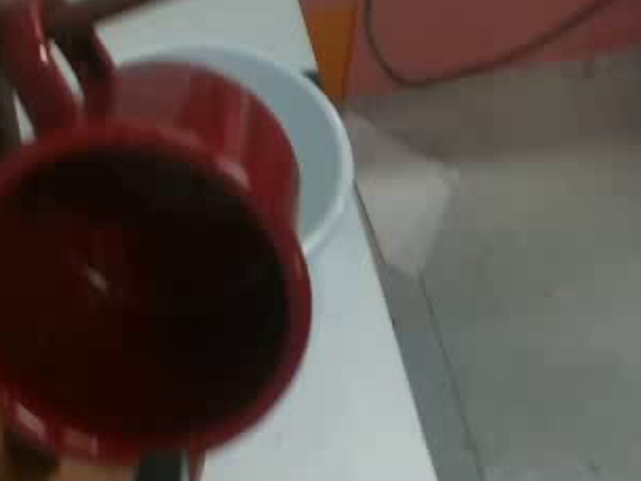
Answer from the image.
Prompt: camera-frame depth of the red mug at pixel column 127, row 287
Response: About 42.8 cm

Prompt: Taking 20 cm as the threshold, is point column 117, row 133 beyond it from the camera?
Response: Yes

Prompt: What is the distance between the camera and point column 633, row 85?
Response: About 146.1 cm

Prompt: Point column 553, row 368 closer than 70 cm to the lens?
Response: No

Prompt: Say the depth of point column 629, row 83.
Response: About 146.3 cm

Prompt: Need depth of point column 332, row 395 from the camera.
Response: About 58.3 cm

